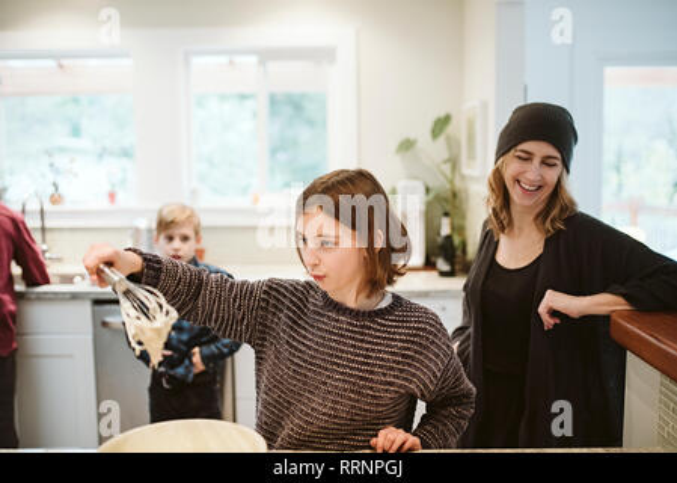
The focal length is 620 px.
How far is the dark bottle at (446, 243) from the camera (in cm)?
255.9
